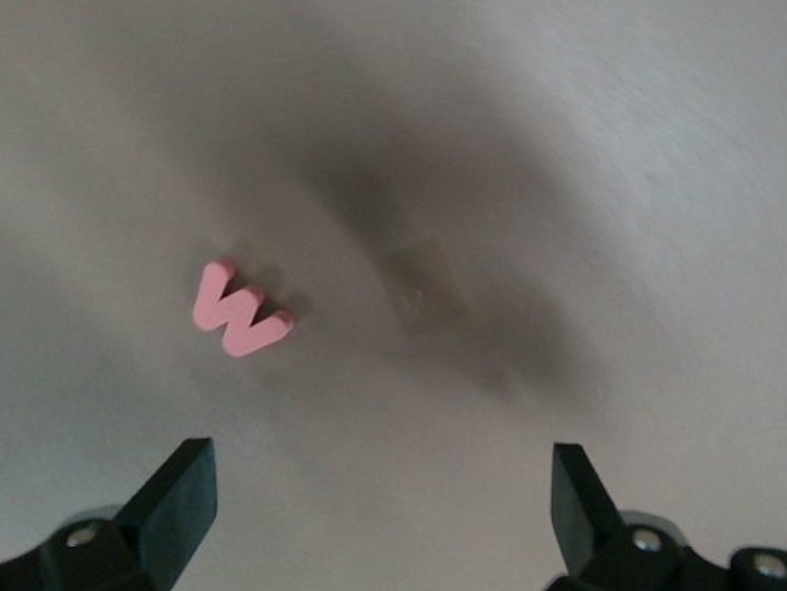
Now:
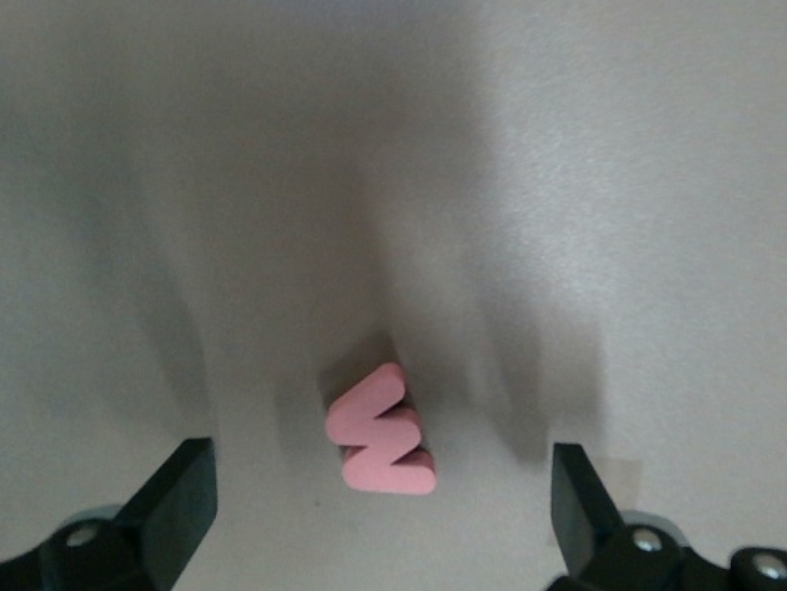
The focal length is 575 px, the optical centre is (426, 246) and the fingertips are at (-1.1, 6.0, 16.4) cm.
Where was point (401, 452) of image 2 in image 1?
[250, 316]
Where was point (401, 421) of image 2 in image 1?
[240, 294]
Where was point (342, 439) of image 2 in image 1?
[208, 324]
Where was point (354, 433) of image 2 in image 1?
[213, 315]
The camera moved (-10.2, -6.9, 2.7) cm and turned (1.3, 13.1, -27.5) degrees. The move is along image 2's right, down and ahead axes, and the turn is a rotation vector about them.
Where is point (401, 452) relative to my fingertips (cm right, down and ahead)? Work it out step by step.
In image 1: (250, 316)
Lens distortion: small
Without the rotation = (250, 316) rotated by (-1.3, -13.1, 27.5) degrees = (79, 205)
Shift in x = 79 - 401 = -322 px
Pixels from centre = 79 - 426 = -347 px
Depth = (focal length * move right - pixels from centre * move ahead) / shift = (575 * (-10.2) - (-347) * 2.7) / (-322) = (-5865 - (-936.9)) / (-322) = -4928.1 / (-322) = 15.3 cm
Right of the camera = (x - centre x) * depth / focal length = (401 - 426) * 15.3 / 575 = -0.7 cm
Down from the camera = (y - centre y) * depth / focal length = (452 - 246) * 15.3 / 575 = 5.5 cm
From the fingertips = (right, down, depth) - fingertips = (-0.7, 5.5, 15.3) - (-1.1, 6.0, 16.4) = (0.4, -0.5, -1.1) cm
If I closed now, would that point be between the fingertips? yes
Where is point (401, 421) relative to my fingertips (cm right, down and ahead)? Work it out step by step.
In image 1: (240, 294)
Lens distortion: small
Without the rotation = (240, 294) rotated by (-1.3, -13.1, 27.5) degrees = (81, 178)
Shift in x = 81 - 401 = -320 px
Pixels from centre = 81 - 426 = -345 px
Depth = (focal length * move right - pixels from centre * move ahead) / shift = (575 * (-10.2) - (-345) * 2.7) / (-320) = (-5865 - (-931.5)) / (-320) = -4933.5 / (-320) = 15.4 cm
Right of the camera = (x - centre x) * depth / focal length = (401 - 426) * 15.4 / 575 = -0.7 cm
Down from the camera = (y - centre y) * depth / focal length = (421 - 246) * 15.4 / 575 = 4.7 cm
From the fingertips = (right, down, depth) - fingertips = (-0.7, 4.7, 15.4) - (-1.1, 6.0, 16.4) = (0.4, -1.3, -1.0) cm
If I closed now, would that point be between the fingertips? maybe
